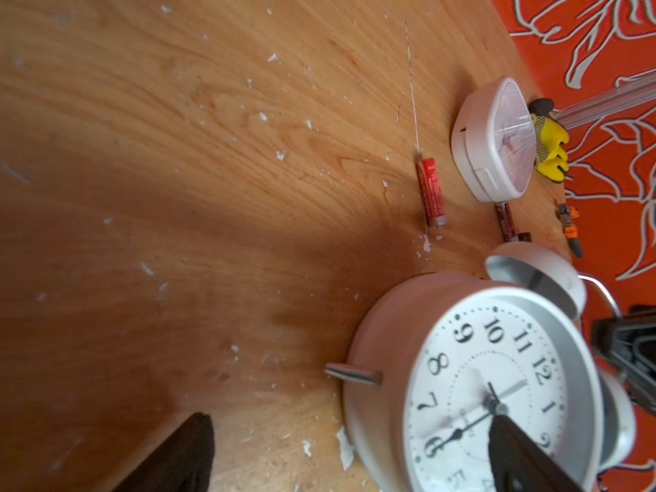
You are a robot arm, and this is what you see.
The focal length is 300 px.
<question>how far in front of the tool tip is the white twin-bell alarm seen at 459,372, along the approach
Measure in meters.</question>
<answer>About 0.039 meters.</answer>
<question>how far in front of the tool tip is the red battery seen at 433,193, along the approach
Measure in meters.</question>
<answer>About 0.161 meters.</answer>
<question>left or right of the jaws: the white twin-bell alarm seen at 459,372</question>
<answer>Right!</answer>
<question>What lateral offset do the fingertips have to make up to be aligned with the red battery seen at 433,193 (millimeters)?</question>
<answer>56 millimeters to the right or so.</answer>
